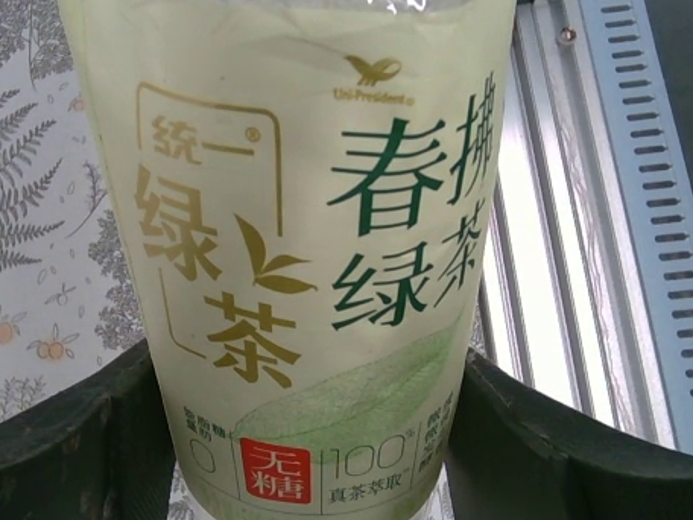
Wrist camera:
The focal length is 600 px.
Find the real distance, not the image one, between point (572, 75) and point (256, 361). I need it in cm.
36.4 cm
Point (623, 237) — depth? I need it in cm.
36.0 cm
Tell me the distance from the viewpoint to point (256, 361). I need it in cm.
8.3 cm
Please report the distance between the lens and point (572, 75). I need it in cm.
38.6 cm
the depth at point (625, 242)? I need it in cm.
36.0 cm
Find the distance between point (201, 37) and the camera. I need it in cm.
6.0 cm
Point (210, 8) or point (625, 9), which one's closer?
point (210, 8)
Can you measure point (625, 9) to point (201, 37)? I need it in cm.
41.2 cm
